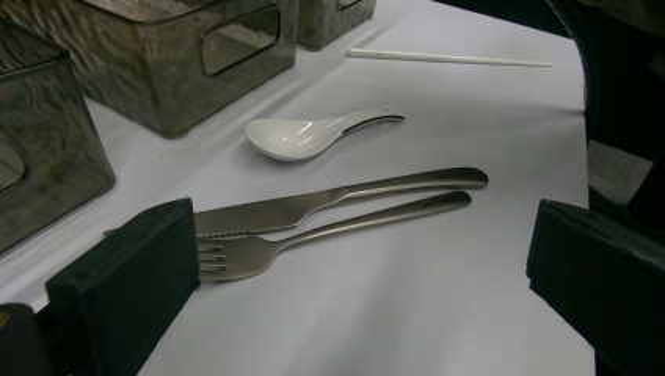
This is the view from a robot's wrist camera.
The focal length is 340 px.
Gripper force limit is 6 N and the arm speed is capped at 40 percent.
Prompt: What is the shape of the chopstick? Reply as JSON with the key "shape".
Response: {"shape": "long, thin and straight"}

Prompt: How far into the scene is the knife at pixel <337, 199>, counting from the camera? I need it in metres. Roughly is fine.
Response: 0.21 metres

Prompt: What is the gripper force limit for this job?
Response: The gripper force limit is 6 N.

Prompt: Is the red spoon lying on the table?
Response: The spoon is white, not red.

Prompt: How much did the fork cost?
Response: I can't tell the fork's price from a photo.

